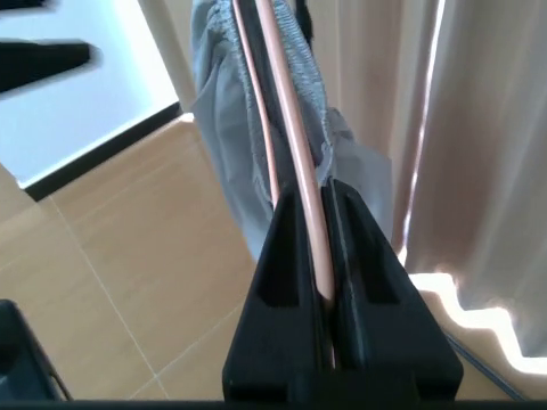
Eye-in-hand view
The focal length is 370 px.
**Question:** Tell me how far into the scene point 135,253 sits, measured from the camera. I need it in millimetres. Tell me briefly.
**Answer:** Approximately 1434 mm.

**Question:** Could you estimate how far point 473,283 is from the camera? I need it in millimetres. Tell me briefly.
**Answer:** Depth: 944 mm.

**Question:** Say which is more distant from the camera: point 511,54 or point 173,388. Tell me briefly.
**Answer:** Point 173,388 lies farther out.

**Question:** How much further from the camera does point 431,219 appear to be than point 393,18? I need it in millimetres. Tell me briefly.
**Answer:** Around 330 mm deeper.

**Question:** Estimate how far from the lens point 83,305 is. I need it in millimetres. Tell me briefly.
**Answer:** Depth: 1344 mm.

